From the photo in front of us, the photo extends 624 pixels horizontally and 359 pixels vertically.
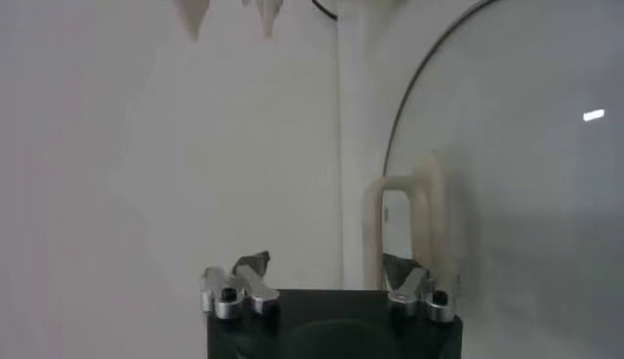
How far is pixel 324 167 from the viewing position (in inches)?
20.37

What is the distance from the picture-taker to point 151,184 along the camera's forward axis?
48.5 cm

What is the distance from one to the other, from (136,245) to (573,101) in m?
0.524

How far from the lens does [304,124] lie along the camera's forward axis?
52.0cm

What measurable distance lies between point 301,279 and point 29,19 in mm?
567

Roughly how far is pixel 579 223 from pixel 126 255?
1.725 feet

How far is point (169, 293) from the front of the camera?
47.7cm

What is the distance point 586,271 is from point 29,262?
623 millimetres

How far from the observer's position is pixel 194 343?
47.6cm

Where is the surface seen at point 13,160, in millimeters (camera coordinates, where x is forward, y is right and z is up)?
(464, -439, 30)

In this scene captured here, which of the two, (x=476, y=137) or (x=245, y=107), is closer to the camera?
(x=476, y=137)

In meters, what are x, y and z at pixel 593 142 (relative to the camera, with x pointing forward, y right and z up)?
(0.139, 0.122, 0.017)

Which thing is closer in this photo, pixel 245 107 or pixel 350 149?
pixel 350 149

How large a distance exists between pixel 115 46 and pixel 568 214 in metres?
0.589

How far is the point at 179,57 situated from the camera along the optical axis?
0.502 metres

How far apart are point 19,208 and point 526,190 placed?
0.615 meters

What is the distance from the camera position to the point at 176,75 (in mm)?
500

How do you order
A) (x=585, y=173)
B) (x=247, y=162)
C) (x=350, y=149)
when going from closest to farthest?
(x=585, y=173)
(x=350, y=149)
(x=247, y=162)

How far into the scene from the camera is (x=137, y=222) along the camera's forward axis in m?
0.479

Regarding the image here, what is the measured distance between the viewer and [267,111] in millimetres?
515

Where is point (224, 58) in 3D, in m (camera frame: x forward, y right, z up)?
(0.511, -0.142, 0.196)

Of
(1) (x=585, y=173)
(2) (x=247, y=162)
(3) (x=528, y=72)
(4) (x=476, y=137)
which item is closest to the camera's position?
(1) (x=585, y=173)

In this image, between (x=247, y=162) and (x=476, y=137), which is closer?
(x=476, y=137)
